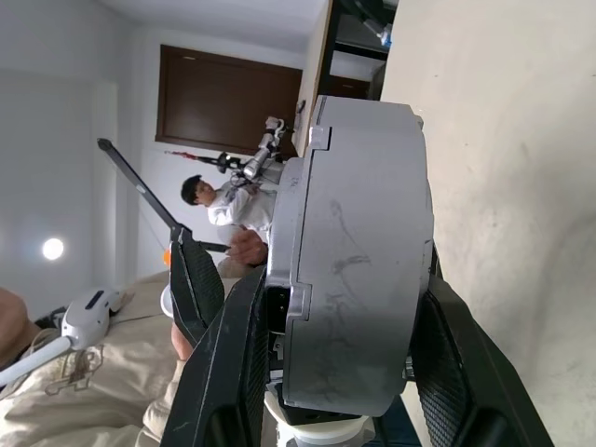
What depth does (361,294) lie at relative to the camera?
7.4 cm

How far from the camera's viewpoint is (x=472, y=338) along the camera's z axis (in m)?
0.068

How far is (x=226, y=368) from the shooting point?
0.063 meters

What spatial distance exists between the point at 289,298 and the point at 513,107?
25.5 cm

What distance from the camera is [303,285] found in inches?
2.90

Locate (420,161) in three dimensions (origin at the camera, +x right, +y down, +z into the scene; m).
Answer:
(0.028, -0.014, 0.082)

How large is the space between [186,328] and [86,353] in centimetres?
68.6

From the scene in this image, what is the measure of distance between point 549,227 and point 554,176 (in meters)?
0.030

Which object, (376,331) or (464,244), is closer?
(376,331)

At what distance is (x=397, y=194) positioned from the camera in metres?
0.077

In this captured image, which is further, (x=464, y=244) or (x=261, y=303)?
(x=464, y=244)

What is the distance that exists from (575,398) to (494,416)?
170 millimetres

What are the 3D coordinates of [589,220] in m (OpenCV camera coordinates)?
(0.152, -0.001, 0.185)

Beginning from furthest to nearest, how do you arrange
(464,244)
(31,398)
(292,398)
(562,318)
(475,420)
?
(31,398) → (464,244) → (562,318) → (292,398) → (475,420)

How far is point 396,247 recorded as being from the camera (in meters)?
0.074

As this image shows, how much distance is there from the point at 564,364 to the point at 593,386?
0.016 metres

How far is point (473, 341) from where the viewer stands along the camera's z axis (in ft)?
0.221

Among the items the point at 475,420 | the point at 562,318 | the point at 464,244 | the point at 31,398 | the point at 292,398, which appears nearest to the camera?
the point at 475,420

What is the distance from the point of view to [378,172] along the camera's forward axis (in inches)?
3.16

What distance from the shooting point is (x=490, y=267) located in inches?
10.16

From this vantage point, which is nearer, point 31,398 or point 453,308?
point 453,308

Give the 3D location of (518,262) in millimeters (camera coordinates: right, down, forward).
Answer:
(143, 25, 231)
